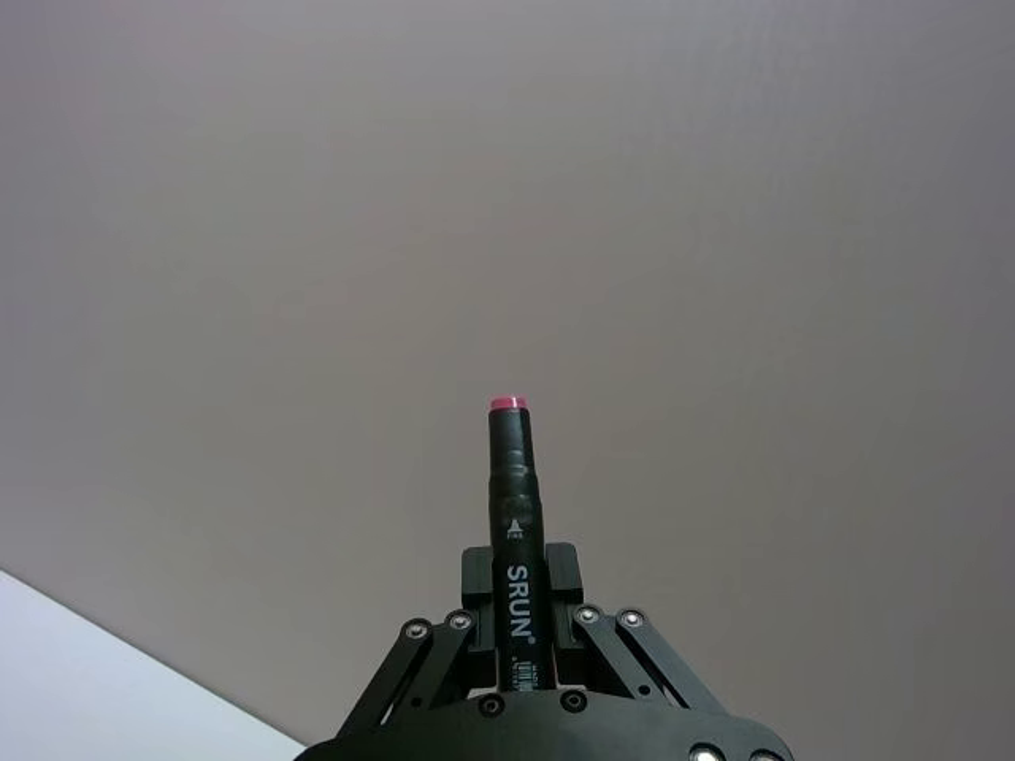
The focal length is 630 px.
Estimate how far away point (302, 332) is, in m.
0.390
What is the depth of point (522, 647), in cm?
14.0
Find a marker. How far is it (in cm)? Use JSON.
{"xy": [524, 625], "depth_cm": 14.2}
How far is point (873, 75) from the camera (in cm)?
28.4
